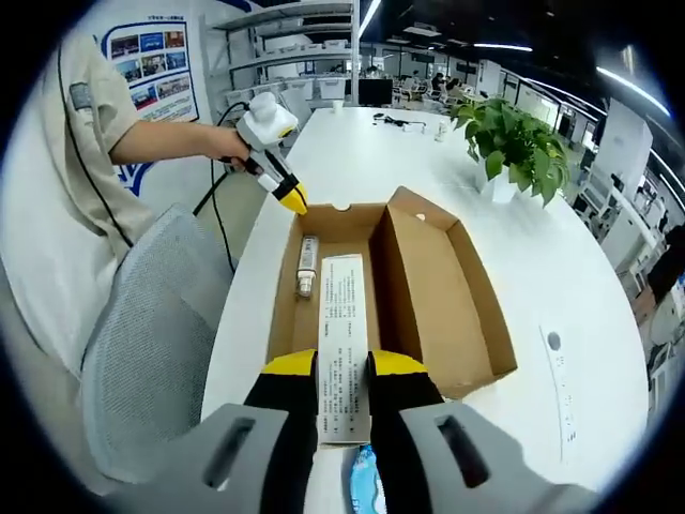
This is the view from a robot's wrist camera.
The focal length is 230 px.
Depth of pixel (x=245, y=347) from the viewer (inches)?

It's about 11.4 in away.

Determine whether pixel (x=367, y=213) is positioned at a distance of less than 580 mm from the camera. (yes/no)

Yes

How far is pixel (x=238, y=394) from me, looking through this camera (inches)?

Looks like 9.5 in.

